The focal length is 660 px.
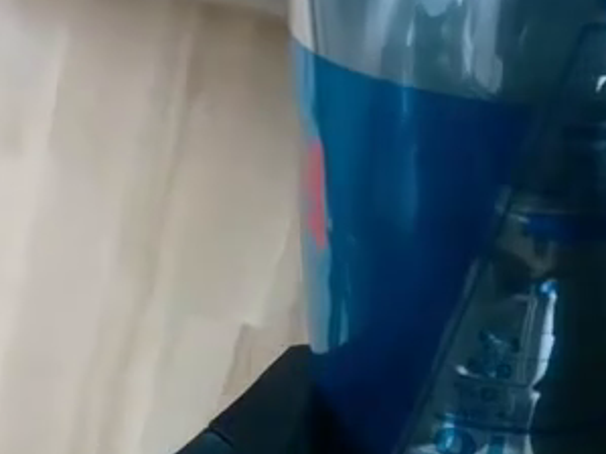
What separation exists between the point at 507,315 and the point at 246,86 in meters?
0.301

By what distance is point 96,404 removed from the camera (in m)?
0.366

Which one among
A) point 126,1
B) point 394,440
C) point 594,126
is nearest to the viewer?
point 594,126

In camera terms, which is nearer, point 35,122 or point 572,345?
point 572,345

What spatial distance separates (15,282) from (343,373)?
0.325 metres

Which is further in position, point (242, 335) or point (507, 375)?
point (242, 335)

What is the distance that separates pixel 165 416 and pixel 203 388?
0.027m

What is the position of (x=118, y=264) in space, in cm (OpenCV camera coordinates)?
(-9.8, 2.0, 35.9)

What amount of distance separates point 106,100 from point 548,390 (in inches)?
12.69

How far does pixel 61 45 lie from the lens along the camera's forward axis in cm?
34.8

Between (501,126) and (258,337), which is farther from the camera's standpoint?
(258,337)

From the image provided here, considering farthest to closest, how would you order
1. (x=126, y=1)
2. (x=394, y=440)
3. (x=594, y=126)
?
(x=126, y=1) → (x=394, y=440) → (x=594, y=126)

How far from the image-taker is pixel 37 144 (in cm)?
35.4

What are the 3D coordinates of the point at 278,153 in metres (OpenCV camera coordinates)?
(-0.012, -0.039, 0.351)

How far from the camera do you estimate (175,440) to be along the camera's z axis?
36.8cm

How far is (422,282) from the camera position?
65 mm

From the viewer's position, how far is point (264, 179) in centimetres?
35.3

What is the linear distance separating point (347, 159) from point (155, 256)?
304mm

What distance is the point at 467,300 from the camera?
0.064 m

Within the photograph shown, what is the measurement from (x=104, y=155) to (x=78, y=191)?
24 mm

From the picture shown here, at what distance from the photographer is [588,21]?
0.050 metres

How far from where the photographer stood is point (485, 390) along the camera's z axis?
0.067 metres

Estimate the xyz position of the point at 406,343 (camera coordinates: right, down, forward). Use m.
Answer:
(0.011, 0.013, 0.069)
